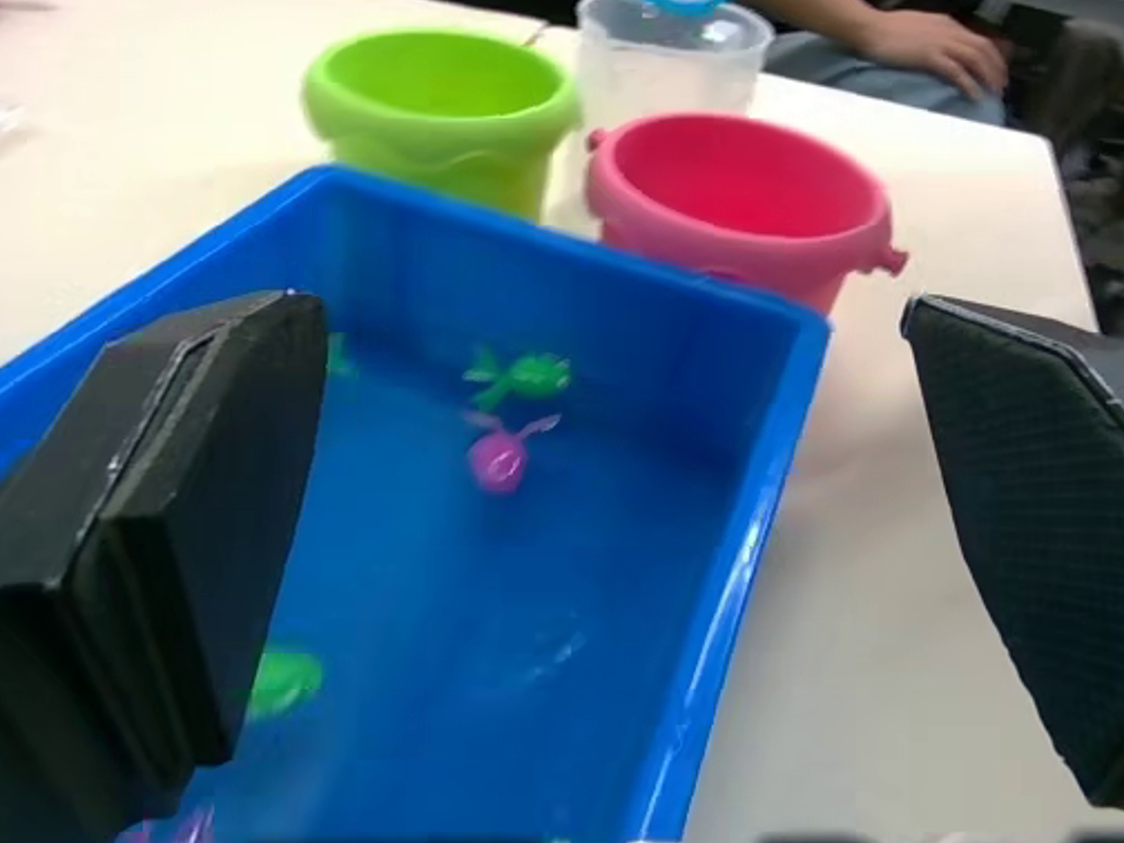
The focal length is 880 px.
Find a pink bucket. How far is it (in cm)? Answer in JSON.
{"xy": [737, 199], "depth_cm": 38.2}
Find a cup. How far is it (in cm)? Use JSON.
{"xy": [429, 99], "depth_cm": 41.5}
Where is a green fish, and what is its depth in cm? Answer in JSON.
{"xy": [538, 373], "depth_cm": 32.2}
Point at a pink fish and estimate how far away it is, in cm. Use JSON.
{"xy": [498, 456], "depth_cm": 30.0}
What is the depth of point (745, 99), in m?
0.451
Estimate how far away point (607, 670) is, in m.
0.240
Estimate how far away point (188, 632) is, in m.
0.062
